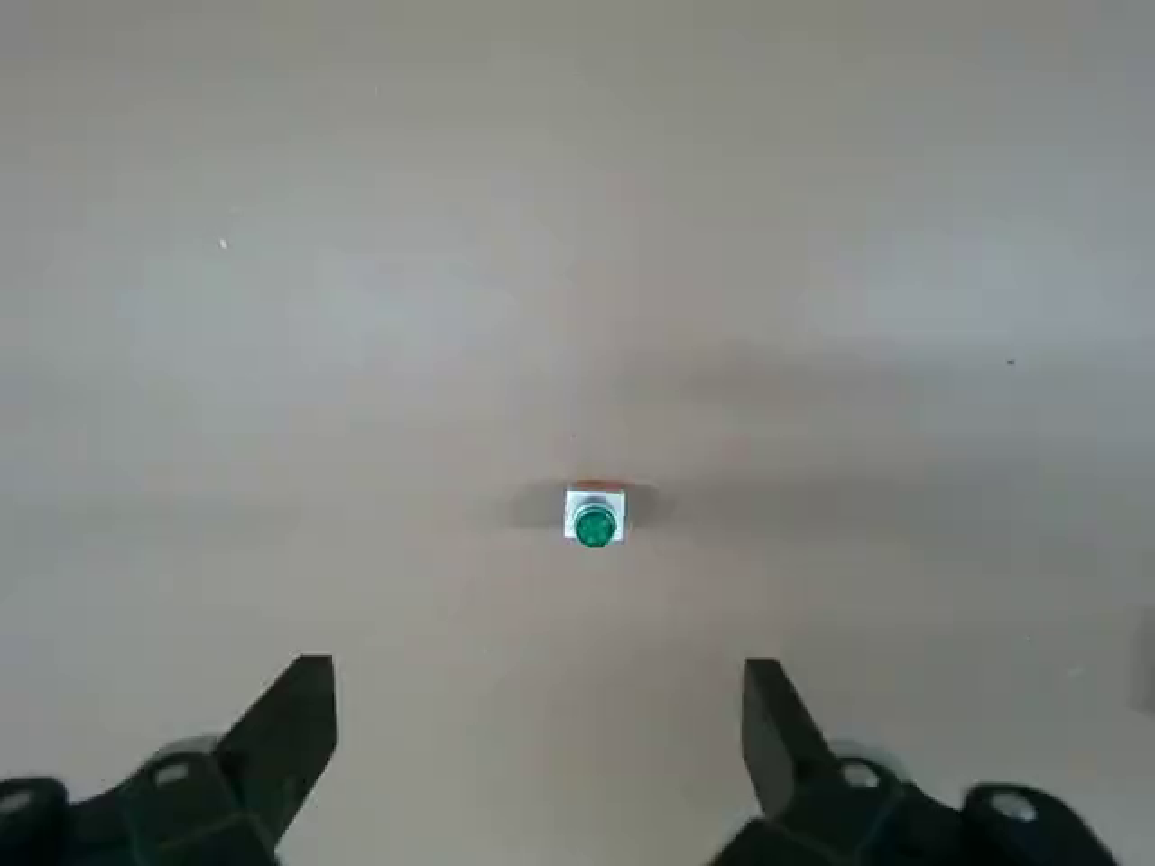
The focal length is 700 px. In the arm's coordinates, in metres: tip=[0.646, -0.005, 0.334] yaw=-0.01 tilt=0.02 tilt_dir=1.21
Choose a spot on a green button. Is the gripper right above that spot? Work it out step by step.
Green button: at (596, 524)
Going straight down, the gripper lands at: (574, 462)
Gap right in the picture ≈ 0.015 m
Gap up in the picture ≈ -0.029 m
Picture right, in the arm's axes = (cos(yaw), sin(yaw)) = (cos(-0.01), sin(-0.01)) = (1.000, -0.010)
Picture up, in the arm's axes = (-sin(yaw), cos(yaw)) = (0.010, 1.000)
Move = gap right · picture right + gap up · picture up = 0.015 · (1.000, -0.010) + (-0.029) · (0.010, 1.000) = (0.015, -0.029) m
Goal = tip + move = (0.646, -0.005) + (0.015, -0.029) = (0.661, -0.034) m
Length of the move = √(0.015² + (-0.029)²) = 0.033 m
Lined up (within 0.02 m)? 0.033 ≥ 0.02, so no
